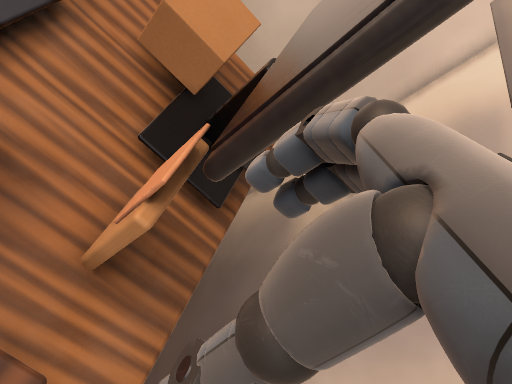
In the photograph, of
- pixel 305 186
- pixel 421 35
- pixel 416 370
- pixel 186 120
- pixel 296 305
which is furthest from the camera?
pixel 186 120

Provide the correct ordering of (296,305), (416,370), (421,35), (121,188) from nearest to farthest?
(296,305)
(421,35)
(416,370)
(121,188)

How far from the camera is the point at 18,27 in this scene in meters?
0.52

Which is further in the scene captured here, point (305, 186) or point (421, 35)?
point (421, 35)

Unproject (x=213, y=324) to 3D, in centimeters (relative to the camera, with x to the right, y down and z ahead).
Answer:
(-10.2, 31.7, 92.0)

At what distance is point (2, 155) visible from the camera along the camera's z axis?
0.45 meters

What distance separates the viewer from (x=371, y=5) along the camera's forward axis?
0.860 feet

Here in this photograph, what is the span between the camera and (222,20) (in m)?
0.60

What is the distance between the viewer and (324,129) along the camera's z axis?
130 millimetres

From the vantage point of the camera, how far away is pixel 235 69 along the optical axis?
2.591 ft

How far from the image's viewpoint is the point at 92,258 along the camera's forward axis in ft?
1.37

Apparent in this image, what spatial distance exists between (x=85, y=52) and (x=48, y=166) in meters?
0.20

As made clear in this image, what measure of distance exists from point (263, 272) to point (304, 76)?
687 mm

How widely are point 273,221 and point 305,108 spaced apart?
82.4cm

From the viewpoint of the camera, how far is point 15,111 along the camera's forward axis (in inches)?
18.66

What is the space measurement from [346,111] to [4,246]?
42.3 cm

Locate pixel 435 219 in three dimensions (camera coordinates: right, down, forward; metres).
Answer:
(0.030, 0.005, 0.064)

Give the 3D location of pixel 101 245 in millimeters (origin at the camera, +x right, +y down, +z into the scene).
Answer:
(-158, 55, 392)

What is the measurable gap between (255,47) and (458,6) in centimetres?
90.4

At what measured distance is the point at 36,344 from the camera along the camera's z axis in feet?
1.30

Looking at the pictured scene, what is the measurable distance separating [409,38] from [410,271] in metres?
0.20

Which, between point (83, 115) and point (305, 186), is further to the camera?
point (83, 115)

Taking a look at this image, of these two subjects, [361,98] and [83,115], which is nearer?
[361,98]
